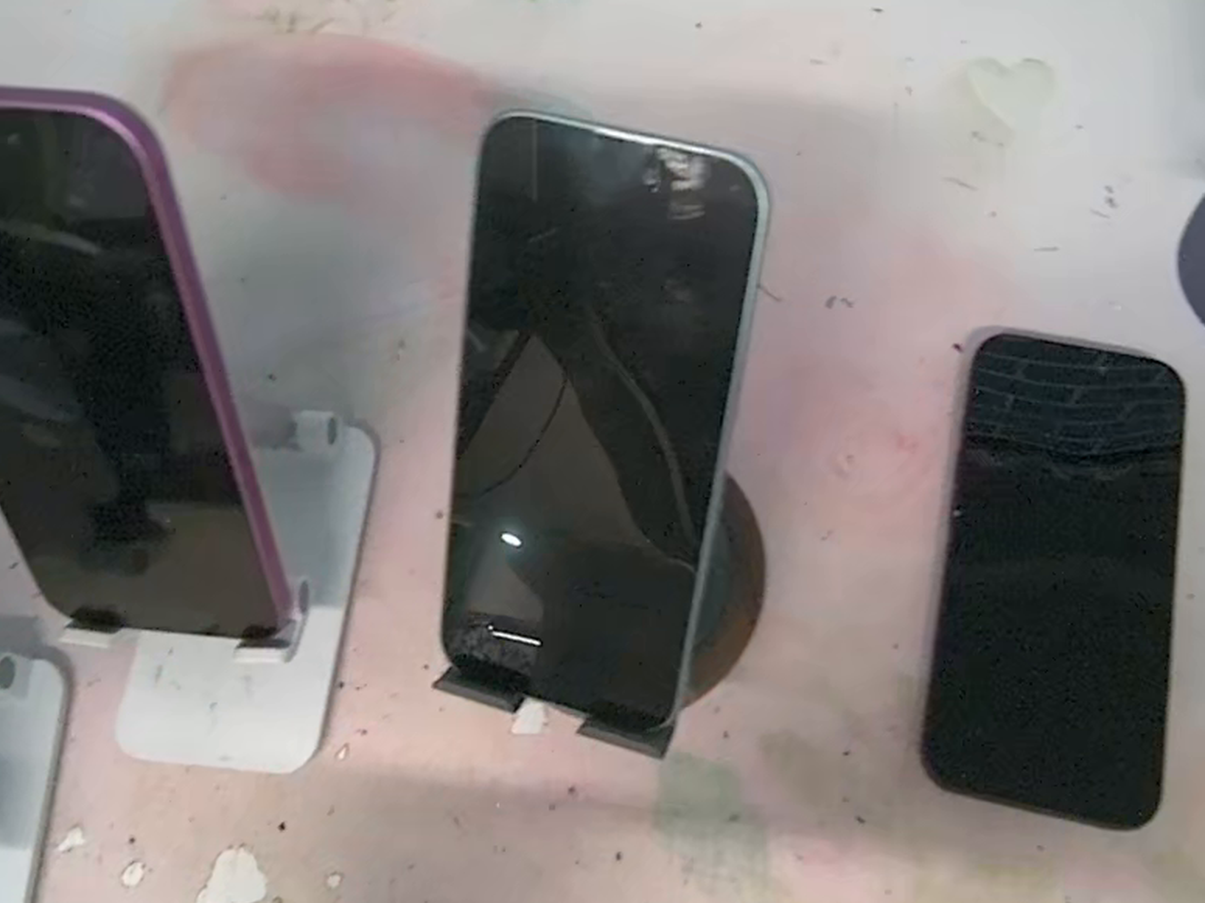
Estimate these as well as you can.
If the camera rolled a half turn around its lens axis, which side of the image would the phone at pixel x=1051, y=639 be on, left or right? Left
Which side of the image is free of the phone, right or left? Left
